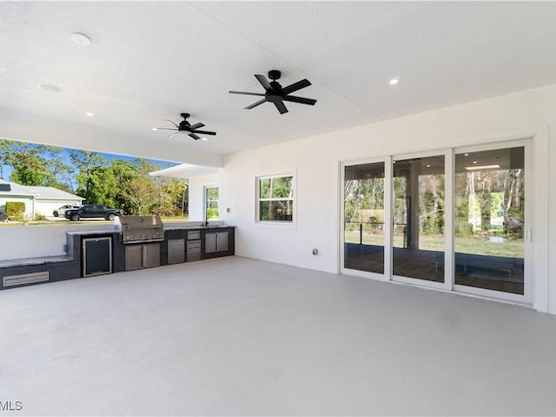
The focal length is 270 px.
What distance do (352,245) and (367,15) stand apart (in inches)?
160

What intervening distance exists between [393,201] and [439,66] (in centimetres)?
240

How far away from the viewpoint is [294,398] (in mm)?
1856

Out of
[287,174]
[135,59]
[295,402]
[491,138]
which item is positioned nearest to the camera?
[295,402]

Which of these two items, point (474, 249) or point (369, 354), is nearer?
point (369, 354)

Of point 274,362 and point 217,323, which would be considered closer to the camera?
point 274,362

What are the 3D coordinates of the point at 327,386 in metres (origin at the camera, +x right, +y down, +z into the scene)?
(0.36, 1.29, 2.00)

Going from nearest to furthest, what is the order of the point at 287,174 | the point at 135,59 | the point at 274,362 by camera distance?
the point at 274,362 → the point at 135,59 → the point at 287,174

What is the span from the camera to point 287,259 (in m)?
6.41

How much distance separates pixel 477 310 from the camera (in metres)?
3.63

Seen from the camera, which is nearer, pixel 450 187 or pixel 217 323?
pixel 217 323

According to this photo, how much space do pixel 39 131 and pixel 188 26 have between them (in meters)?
4.35

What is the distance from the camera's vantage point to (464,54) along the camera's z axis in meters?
2.82

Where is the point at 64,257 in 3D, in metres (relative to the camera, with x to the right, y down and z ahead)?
(-4.07, 0.93, 5.04)

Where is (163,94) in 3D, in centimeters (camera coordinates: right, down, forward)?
(-157, -156, 369)

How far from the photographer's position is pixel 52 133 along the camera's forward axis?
16.2 feet

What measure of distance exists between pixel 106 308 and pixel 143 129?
3.44m

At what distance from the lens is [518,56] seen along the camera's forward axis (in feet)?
9.43

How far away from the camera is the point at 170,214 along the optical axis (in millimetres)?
10911

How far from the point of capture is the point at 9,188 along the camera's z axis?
18.2 feet

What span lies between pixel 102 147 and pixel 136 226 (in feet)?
5.74

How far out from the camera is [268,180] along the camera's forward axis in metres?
6.99

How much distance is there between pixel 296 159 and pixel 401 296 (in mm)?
3497
